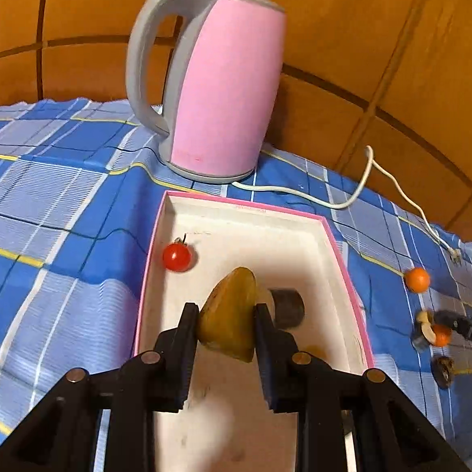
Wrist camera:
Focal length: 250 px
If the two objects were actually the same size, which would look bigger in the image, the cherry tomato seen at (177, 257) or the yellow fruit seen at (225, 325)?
the yellow fruit

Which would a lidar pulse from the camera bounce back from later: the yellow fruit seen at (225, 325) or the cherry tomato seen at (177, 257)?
the cherry tomato

